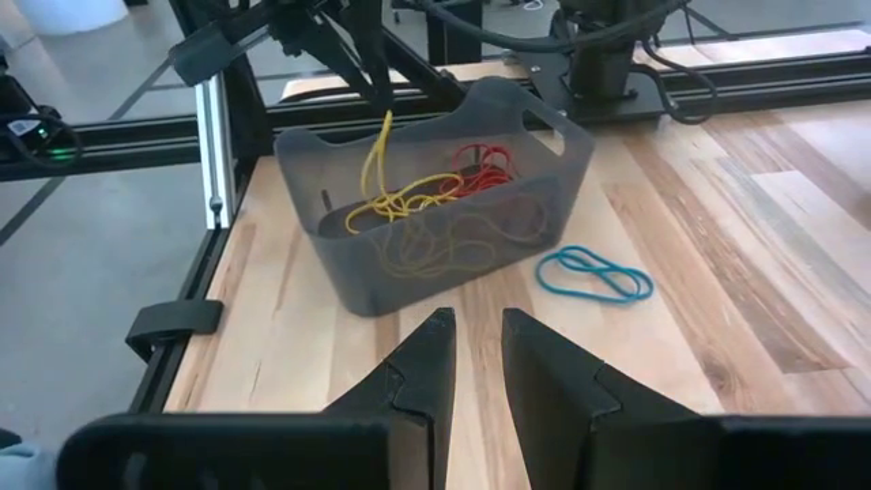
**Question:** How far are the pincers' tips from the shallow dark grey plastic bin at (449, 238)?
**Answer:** 176 mm

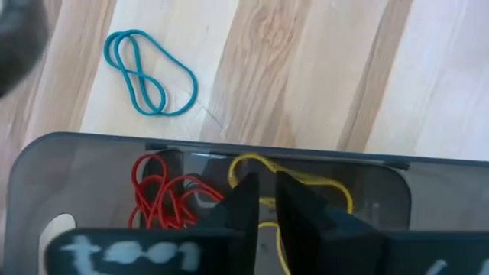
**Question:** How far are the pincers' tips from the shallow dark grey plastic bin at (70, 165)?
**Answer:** 159 mm

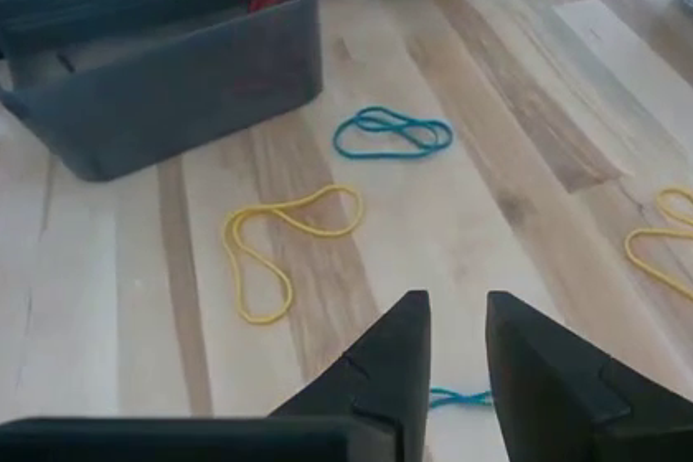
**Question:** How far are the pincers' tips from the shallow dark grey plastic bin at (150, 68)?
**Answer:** 268 mm

